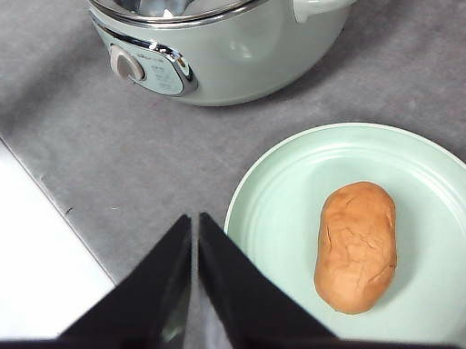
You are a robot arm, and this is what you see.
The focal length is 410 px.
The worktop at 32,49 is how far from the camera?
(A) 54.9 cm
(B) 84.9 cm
(A) 54.9 cm
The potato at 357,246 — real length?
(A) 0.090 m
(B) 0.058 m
(A) 0.090 m
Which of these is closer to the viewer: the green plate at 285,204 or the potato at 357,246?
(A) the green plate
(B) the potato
(B) the potato
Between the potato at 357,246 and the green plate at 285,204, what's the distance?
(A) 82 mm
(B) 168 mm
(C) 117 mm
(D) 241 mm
(A) 82 mm
